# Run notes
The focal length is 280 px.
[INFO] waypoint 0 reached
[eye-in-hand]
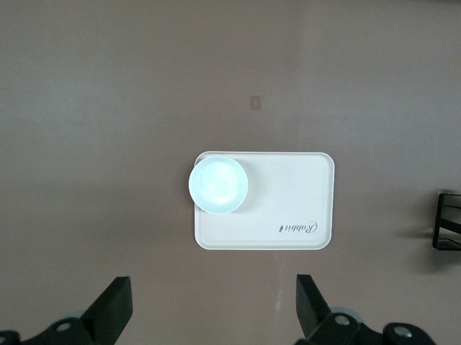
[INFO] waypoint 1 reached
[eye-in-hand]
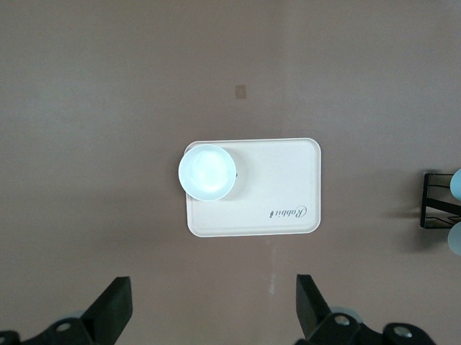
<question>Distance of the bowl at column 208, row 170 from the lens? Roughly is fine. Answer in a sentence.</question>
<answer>The depth of the bowl at column 208, row 170 is 0.61 m.</answer>
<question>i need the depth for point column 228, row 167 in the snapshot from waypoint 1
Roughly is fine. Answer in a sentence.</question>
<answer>From the lens, point column 228, row 167 in the snapshot from waypoint 1 is about 0.60 m away.</answer>
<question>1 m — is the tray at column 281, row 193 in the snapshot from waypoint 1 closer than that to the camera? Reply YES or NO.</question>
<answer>YES</answer>
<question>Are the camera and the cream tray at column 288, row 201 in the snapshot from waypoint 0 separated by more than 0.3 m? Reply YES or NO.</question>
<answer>YES</answer>
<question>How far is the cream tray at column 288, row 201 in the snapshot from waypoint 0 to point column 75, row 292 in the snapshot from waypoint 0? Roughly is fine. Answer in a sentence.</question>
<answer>The straight-line distance between the cream tray at column 288, row 201 in the snapshot from waypoint 0 and point column 75, row 292 in the snapshot from waypoint 0 is 0.53 m.</answer>
